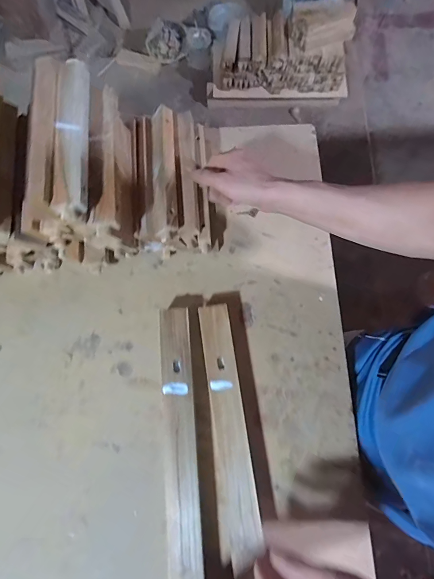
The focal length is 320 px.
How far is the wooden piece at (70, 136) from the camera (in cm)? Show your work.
Edges: (73, 58), (70, 211)
True size ≈ 19.8 cm
Apparent size = √((73 − 70)² + (211 − 58)²) = 153 px
Distance = focal length × true size ÷ apparent size = 320 × 19.8 ÷ 153 = 41.4 cm
